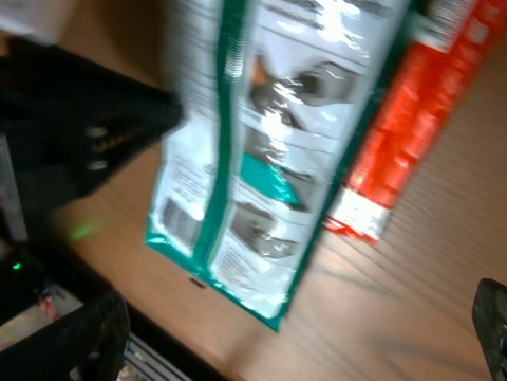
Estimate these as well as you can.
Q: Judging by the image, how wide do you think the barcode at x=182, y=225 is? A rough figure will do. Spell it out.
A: Thirty-four millimetres
